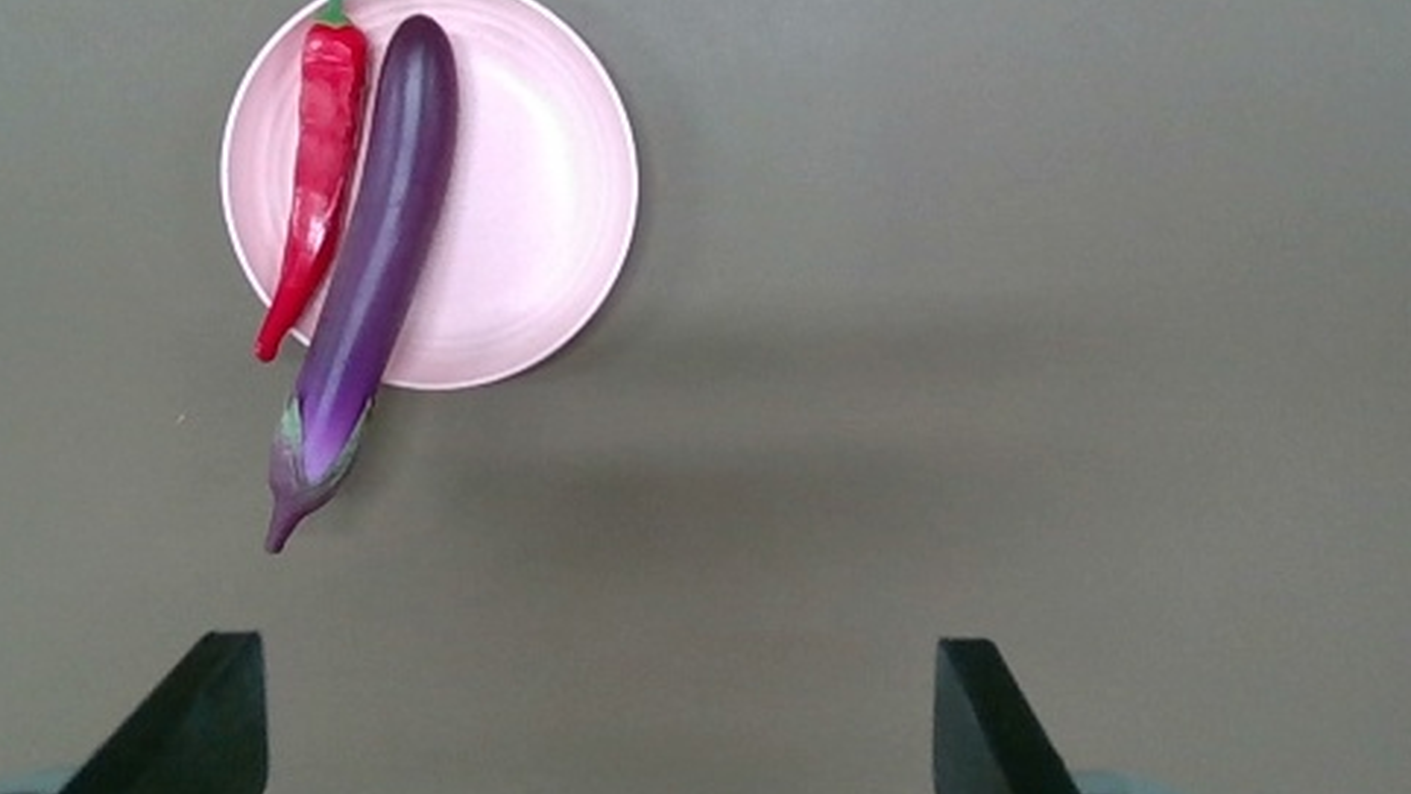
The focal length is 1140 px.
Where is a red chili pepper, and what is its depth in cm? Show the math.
Position in the image: (332, 45)
Edge pixels: (294, 323), (344, 10)
Size in the image = sqrt((344 - 294)^2 + (323 - 10)^2) = 317 px
Actual size: about 14.7 cm
Distance = focal length * actual size / size in the image = 1140 * 14.7 / 317 = 52.9 cm
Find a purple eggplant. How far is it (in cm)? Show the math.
Position in the image: (417, 89)
Edge pixels: (301, 523), (441, 30)
Size in the image = sqrt((441 - 301)^2 + (523 - 30)^2) = 512 px
Actual size: about 23.3 cm
Distance = focal length * actual size / size in the image = 1140 * 23.3 / 512 = 51.9 cm
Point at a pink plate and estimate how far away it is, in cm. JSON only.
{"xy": [534, 235], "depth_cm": 55.3}
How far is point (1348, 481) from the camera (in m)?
0.562
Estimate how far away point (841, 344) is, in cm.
56.2
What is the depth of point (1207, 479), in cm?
56.4
